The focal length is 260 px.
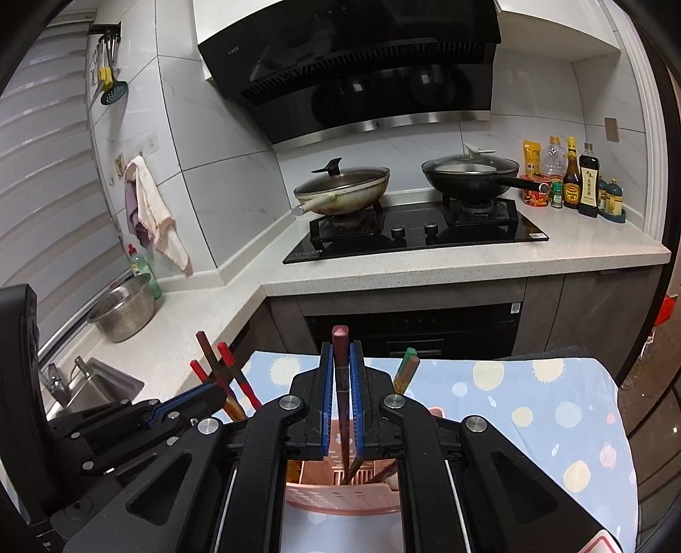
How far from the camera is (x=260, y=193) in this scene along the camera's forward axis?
36.83 inches

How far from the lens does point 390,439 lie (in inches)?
2.55

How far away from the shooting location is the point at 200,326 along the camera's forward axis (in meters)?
0.56

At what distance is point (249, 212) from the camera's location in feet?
2.84

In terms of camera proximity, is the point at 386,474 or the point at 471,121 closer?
the point at 386,474

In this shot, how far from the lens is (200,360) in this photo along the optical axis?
448 mm

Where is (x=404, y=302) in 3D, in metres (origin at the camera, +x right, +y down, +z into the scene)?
(0.150, 0.039, 0.623)

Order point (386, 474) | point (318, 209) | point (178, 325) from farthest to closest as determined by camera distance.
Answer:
point (318, 209)
point (178, 325)
point (386, 474)

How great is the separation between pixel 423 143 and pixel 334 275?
27.61 inches

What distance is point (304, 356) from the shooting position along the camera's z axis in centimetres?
46.2

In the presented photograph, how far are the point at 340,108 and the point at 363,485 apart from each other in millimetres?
1029

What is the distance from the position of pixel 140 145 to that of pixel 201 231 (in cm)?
36.3

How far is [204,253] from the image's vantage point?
0.68m

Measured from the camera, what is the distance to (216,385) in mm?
153

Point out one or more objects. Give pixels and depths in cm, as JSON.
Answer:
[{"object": "pink basket", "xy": [341, 496], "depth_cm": 17.3}, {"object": "dark red chopstick", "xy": [341, 379], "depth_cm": 11.6}]

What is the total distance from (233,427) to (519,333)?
0.75 metres

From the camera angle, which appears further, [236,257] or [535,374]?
[236,257]

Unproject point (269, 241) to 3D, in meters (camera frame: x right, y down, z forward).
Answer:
(-0.273, -0.167, 0.955)
